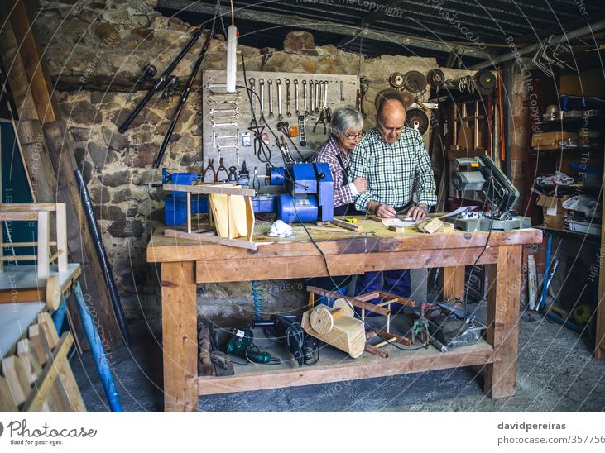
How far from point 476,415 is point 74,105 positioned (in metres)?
3.67

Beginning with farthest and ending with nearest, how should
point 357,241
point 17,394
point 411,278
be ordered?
point 411,278, point 357,241, point 17,394

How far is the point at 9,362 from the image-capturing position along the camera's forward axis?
130 cm

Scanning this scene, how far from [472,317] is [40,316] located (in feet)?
7.81

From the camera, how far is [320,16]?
14.1 ft

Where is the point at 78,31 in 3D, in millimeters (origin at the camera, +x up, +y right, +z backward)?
(1568, -1805, -3676)

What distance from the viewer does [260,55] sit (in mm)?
4164

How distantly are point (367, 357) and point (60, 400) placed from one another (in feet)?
5.30

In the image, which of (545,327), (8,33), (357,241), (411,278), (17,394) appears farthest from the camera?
(411,278)

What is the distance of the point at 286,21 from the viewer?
14.0ft

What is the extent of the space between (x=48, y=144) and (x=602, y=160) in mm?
4326

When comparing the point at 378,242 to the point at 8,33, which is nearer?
the point at 378,242

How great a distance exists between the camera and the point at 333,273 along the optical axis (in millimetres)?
2447

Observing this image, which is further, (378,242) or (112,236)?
(112,236)

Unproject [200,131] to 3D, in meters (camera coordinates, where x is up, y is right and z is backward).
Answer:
(0.83, -0.90, -4.03)

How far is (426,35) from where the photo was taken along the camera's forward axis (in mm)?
4656

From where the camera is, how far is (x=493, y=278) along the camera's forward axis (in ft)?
8.94

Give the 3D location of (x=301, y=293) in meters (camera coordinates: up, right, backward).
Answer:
(-0.64, -0.01, -4.43)

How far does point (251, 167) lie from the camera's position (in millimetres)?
4139

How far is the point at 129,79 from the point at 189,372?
256 cm

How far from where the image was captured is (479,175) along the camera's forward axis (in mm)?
2767

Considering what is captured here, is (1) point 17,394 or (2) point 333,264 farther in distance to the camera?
(2) point 333,264

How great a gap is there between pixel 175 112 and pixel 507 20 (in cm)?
302
